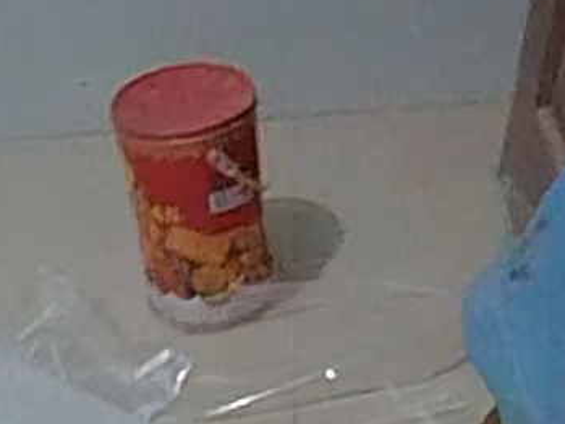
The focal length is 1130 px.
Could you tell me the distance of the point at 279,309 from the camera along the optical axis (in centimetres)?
122.8

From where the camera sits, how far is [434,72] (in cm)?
159.7

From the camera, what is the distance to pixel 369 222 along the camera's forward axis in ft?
4.679

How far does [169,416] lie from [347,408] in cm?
17.4

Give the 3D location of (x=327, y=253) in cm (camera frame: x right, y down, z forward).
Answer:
(5.5, 5.1, 139.6)

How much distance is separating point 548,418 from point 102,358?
2.937 ft

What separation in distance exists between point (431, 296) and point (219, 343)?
240 mm

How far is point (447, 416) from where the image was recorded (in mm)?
1078

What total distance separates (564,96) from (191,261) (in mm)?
410

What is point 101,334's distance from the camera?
122.1cm

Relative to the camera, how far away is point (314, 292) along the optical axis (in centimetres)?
125.1

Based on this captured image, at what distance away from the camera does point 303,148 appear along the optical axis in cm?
146.0

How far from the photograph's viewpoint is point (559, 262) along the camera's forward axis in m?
0.375

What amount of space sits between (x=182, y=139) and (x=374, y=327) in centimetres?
29.5

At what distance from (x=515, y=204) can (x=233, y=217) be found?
0.283 metres

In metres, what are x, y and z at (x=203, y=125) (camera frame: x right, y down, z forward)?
(-0.076, -0.083, 1.078)

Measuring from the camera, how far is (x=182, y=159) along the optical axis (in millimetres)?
1091

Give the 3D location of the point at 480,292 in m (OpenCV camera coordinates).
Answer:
(0.070, 0.028, 0.410)
